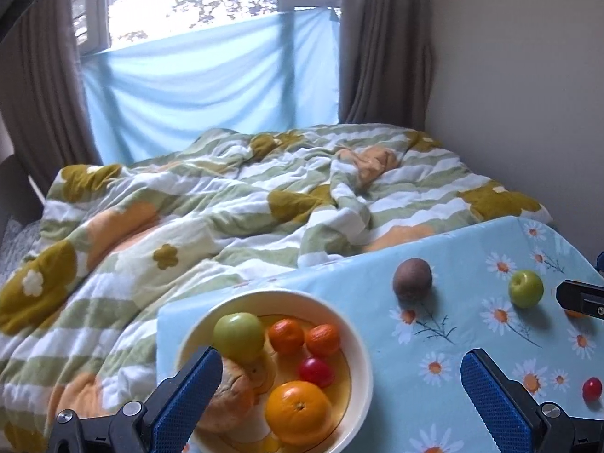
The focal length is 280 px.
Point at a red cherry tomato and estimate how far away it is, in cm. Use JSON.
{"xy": [316, 371], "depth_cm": 25.7}
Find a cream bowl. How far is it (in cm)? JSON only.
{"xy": [358, 400], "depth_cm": 24.4}
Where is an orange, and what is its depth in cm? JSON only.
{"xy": [299, 412], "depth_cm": 20.7}
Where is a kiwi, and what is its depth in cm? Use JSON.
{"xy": [412, 279], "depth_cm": 33.8}
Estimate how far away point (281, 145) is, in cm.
104.0
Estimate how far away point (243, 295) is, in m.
0.31
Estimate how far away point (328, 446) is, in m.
0.21
